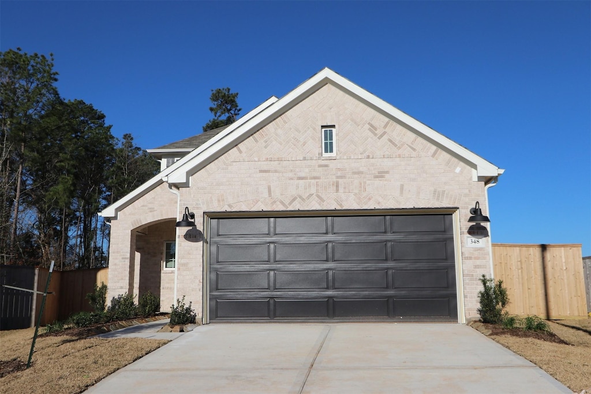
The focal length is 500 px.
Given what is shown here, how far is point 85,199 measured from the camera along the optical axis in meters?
34.4

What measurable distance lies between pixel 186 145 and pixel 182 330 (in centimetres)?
1005

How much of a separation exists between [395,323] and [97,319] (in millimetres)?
7192

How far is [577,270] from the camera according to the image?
550 inches

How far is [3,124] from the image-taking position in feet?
87.6

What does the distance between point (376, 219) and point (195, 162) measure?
14.8ft

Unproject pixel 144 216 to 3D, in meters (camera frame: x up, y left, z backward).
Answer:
(-0.58, 4.59, -15.37)

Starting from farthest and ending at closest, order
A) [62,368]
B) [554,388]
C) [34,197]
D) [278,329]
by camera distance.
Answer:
1. [34,197]
2. [278,329]
3. [62,368]
4. [554,388]

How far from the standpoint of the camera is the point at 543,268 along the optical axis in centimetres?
1406

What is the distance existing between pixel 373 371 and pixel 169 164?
14.0 metres

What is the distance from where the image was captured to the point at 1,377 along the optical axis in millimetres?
7230

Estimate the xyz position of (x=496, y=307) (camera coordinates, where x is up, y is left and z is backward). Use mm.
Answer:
(-2403, -4349, -10945)

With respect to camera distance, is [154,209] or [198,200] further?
[154,209]

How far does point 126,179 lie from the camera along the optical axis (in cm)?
3662

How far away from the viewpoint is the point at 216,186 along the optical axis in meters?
12.2

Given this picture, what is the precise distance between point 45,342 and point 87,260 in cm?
2662

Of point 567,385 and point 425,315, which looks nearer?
point 567,385

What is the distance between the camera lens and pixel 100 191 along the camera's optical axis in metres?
36.3

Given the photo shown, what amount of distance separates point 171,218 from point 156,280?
2.54 m

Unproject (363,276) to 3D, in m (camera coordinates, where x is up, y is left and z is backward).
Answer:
(-1.84, -1.59, -11.72)

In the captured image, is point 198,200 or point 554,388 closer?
point 554,388

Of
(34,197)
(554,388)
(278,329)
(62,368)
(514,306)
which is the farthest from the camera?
(34,197)

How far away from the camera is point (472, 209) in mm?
11383
